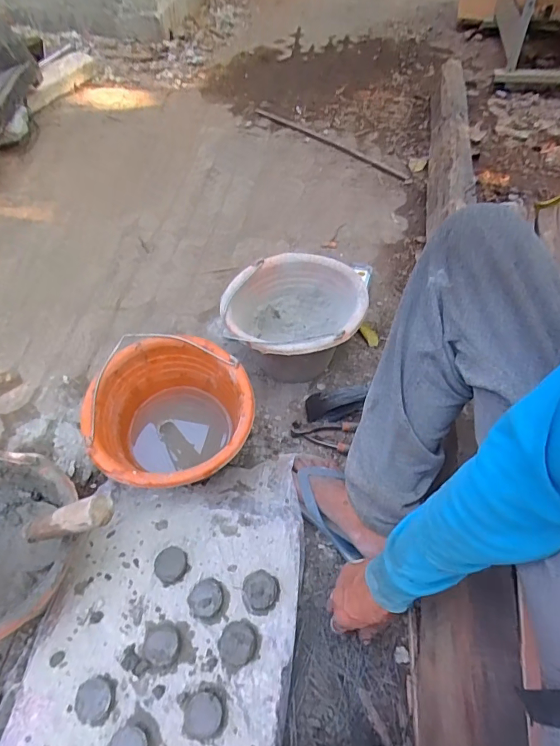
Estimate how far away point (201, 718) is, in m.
0.51
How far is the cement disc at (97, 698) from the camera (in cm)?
53.3
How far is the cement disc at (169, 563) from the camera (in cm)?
62.5
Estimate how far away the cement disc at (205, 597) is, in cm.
59.9
